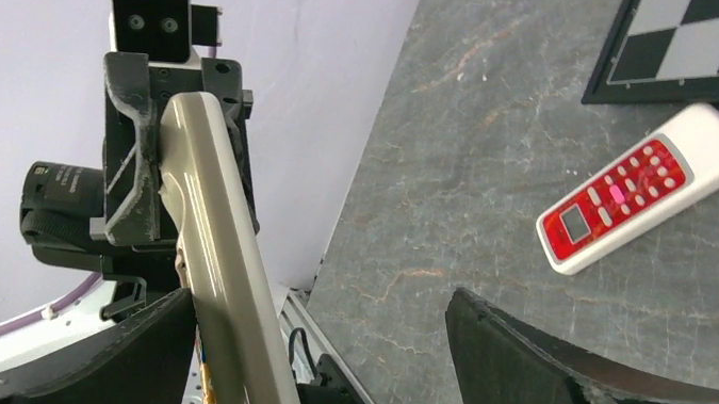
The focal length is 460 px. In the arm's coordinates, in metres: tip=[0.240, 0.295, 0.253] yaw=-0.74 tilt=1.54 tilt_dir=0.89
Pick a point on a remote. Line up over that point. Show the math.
Remote: pixel (696, 155)
Spot straight below the gripper: (320, 296)
Offset right in the image ~ 0.059 m
Offset up in the image ~ 0.128 m
Image right, in the arm's axes = (cos(yaw), sin(yaw)) = (cos(-0.74), sin(-0.74)) = (0.738, -0.674)
Image up, in the arm's axes = (-sin(yaw), cos(yaw)) = (0.674, 0.738)
Move = offset right * image right + offset up * image up = 0.059 * (0.738, -0.674) + 0.128 * (0.674, 0.738) = (0.130, 0.055) m
Goal = tip + move = (0.240, 0.295) + (0.130, 0.055) = (0.370, 0.350) m
Distance to move = sqrt(0.130**2 + 0.055**2) = 0.141 m
Already lined up (within 0.02 m)? 0.141 >= 0.02, so no
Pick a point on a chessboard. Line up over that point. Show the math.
Chessboard: pixel (693, 39)
Spot straight below the gripper: (320, 296)
Offset right in the image ~ 0.092 m
Offset up in the image ~ 0.199 m
Image right, in the arm's axes = (cos(yaw), sin(yaw)) = (cos(-0.74), sin(-0.74)) = (0.738, -0.674)
Image up, in the arm's axes = (-sin(yaw), cos(yaw)) = (0.674, 0.738)
Move = offset right * image right + offset up * image up = 0.092 * (0.738, -0.674) + 0.199 * (0.674, 0.738) = (0.202, 0.085) m
Goal = tip + move = (0.240, 0.295) + (0.202, 0.085) = (0.442, 0.380) m
Distance to move = sqrt(0.202**2 + 0.085**2) = 0.219 m
Already lined up (within 0.02 m)? 0.219 >= 0.02, so no
